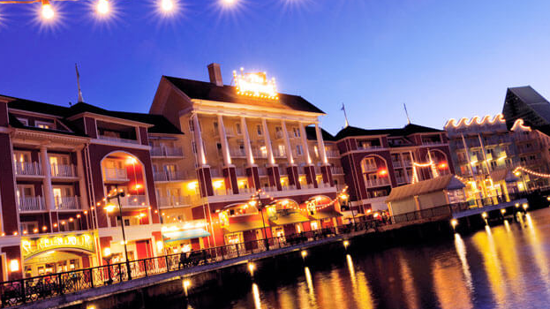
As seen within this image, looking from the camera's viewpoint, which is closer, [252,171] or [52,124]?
[52,124]

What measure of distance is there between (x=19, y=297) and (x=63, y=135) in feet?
52.0

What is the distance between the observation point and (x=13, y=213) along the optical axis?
30723 mm

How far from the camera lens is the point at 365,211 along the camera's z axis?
6337cm

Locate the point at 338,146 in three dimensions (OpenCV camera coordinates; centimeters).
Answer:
(978, -113, 6777)

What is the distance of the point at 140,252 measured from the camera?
38700 millimetres

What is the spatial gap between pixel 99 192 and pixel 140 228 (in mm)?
4527

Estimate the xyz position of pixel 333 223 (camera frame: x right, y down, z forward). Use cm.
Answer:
(760, 902, 5715)

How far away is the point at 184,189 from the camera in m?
47.3

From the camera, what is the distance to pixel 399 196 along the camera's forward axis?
57249 millimetres

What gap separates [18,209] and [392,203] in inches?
1710

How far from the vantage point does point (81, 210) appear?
36.4m

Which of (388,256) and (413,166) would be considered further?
(413,166)

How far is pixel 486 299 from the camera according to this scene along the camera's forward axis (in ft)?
47.6

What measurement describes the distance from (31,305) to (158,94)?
118ft

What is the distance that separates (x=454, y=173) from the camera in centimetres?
7505

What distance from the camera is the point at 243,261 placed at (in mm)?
35264

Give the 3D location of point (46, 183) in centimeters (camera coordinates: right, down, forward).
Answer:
(-1729, 220, 3445)

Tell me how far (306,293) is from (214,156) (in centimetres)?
2827

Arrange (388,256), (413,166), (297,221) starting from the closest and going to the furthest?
1. (388,256)
2. (297,221)
3. (413,166)

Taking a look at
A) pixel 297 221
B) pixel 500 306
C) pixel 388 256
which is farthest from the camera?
pixel 297 221

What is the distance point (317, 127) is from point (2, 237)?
41797 millimetres

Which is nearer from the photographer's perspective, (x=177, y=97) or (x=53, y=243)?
(x=53, y=243)
